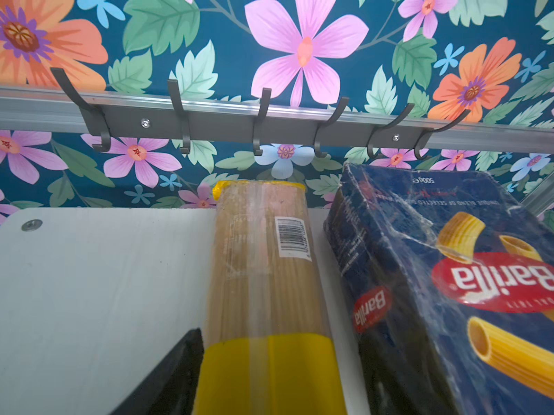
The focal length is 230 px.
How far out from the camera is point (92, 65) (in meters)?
0.230

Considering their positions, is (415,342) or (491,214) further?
(491,214)

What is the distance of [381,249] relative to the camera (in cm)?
12.9

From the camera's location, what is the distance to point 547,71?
1.016 ft

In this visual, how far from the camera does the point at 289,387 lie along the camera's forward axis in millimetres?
107

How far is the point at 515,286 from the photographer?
0.398 feet

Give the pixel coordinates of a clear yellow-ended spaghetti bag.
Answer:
(268, 288)

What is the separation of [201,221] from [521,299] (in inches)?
8.66

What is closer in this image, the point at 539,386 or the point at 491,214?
the point at 539,386

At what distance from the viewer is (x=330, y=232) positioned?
18.9 centimetres

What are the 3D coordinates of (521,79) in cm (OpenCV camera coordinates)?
(34.0, -16.6, 31.3)

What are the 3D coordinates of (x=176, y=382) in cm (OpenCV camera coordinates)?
(-3.0, 5.0, 7.1)

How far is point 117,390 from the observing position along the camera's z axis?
0.407 ft

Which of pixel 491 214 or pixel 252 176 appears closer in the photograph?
pixel 491 214

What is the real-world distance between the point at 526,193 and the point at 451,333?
2.091 feet

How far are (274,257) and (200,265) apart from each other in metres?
0.062

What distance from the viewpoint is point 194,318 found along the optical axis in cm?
15.4

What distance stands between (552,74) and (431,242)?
1.275 feet
